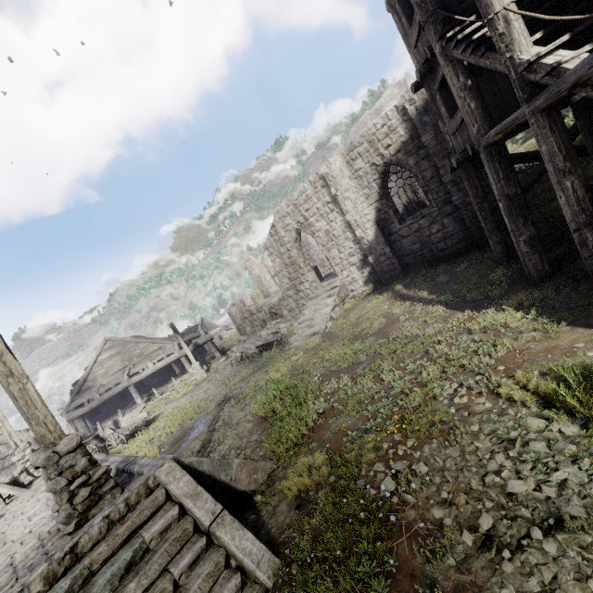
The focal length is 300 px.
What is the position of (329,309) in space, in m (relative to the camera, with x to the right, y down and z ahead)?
(1.84, 0.70, 16.61)

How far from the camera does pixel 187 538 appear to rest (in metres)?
4.12

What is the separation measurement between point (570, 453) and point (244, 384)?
1211cm

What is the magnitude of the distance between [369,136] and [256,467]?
15034 mm

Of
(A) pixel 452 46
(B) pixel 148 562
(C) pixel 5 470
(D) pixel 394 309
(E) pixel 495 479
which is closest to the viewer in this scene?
(E) pixel 495 479

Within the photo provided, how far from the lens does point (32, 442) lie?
17578 mm

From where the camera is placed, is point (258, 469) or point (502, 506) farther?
point (258, 469)

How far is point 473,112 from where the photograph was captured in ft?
24.2

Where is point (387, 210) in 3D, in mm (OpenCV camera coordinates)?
(4783, -4492, 15539)

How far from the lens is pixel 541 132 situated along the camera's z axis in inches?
211

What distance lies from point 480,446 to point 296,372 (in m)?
8.11

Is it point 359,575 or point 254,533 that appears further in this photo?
point 254,533

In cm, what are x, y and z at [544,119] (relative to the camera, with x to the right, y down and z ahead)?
(440, -315, 526)

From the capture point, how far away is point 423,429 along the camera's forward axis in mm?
4727

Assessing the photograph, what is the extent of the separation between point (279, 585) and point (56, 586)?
8.69 feet

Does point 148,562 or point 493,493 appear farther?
point 148,562

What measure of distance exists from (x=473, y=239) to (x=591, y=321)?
9.76m

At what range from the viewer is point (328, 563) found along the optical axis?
3465 millimetres

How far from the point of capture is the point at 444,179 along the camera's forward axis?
13273mm

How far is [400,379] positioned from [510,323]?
102 inches

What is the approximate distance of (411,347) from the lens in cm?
773

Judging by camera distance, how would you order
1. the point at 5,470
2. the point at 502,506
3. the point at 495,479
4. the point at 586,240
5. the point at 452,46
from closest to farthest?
the point at 502,506
the point at 495,479
the point at 586,240
the point at 452,46
the point at 5,470

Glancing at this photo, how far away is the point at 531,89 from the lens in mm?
5223
